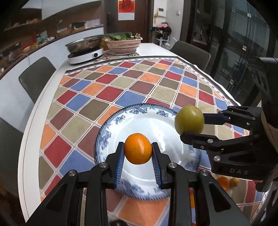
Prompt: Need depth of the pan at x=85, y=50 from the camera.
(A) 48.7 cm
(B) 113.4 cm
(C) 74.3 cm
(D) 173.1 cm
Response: A

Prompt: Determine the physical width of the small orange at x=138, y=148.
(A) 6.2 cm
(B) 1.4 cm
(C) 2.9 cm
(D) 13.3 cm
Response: C

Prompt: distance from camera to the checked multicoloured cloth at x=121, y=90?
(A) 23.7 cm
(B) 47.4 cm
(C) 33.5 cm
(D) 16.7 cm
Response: C

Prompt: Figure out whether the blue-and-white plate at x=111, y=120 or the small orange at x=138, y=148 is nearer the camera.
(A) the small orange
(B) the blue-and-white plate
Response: A

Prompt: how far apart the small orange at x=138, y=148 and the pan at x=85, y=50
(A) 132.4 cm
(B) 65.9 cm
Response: B

